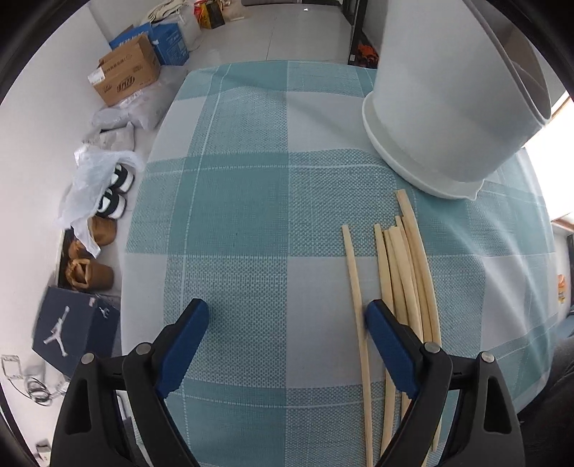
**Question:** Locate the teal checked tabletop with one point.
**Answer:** (244, 201)

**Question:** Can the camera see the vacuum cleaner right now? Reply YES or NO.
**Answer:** NO.

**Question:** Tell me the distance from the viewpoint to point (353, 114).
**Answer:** Approx. 149 millimetres.

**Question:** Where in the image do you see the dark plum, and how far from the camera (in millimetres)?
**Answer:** I can't tell, because I don't see any dark plum.

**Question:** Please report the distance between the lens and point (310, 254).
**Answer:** Approx. 123 millimetres.

